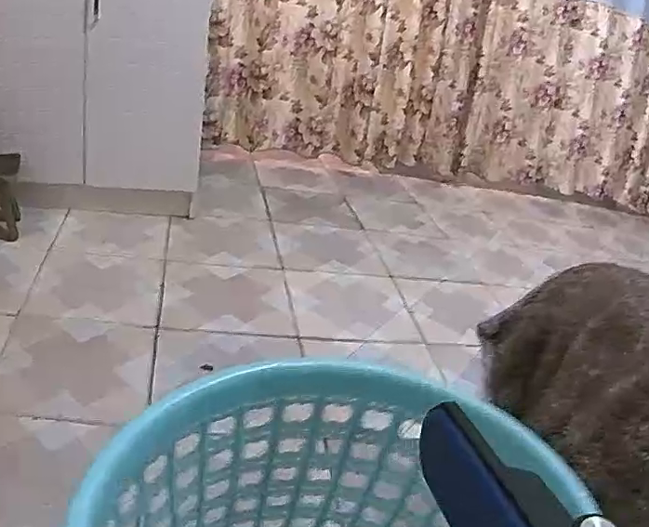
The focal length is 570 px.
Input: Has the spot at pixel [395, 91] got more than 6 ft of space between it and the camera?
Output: Yes.
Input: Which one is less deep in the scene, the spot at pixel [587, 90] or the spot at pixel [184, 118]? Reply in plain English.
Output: I'd say the spot at pixel [184, 118].
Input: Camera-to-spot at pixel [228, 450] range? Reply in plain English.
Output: 1.0 ft.
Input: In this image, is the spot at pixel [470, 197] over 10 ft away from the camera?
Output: No.
